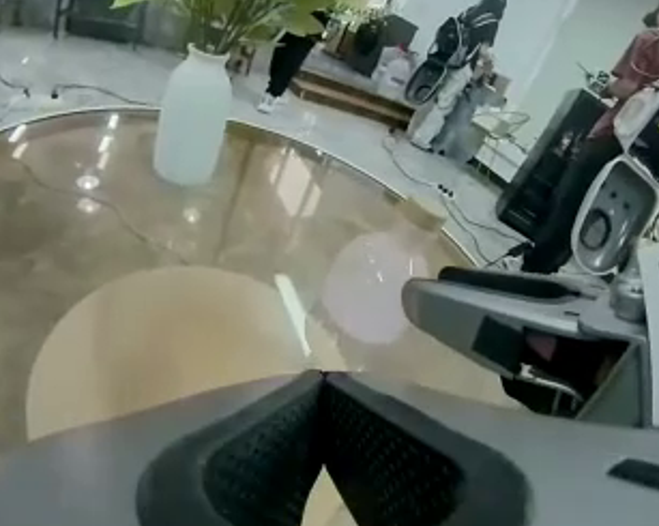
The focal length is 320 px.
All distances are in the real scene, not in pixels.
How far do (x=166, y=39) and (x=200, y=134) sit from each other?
2.913 meters

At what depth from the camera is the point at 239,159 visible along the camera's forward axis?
447 millimetres

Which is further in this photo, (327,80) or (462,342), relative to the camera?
(327,80)

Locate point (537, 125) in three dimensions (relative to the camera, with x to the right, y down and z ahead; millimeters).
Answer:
(2172, -1351, 2822)

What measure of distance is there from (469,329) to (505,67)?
3872 mm

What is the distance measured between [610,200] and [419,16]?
153.63 inches

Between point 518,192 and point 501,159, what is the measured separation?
1.162m

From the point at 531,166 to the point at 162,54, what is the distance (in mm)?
2956

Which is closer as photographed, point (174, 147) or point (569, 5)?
point (174, 147)

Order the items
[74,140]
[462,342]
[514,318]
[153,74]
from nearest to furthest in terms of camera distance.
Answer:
[514,318] → [462,342] → [74,140] → [153,74]

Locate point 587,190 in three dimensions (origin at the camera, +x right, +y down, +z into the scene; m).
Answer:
(1.143, -0.285, 1.196)

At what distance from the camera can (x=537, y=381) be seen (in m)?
0.131

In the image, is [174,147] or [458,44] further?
[458,44]

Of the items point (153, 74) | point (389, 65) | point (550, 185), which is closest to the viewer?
point (153, 74)

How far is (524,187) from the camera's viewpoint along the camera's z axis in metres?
2.063

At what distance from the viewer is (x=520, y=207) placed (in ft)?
6.965

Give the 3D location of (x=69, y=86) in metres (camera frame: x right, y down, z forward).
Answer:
(-1.282, -0.820, 1.168)

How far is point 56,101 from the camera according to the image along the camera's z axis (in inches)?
40.52

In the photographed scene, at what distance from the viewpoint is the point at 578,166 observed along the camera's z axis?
3.992 ft

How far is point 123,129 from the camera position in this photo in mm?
341

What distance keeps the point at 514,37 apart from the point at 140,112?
152.52 inches

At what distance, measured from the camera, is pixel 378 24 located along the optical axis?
10.695 ft

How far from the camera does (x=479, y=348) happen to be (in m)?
0.148
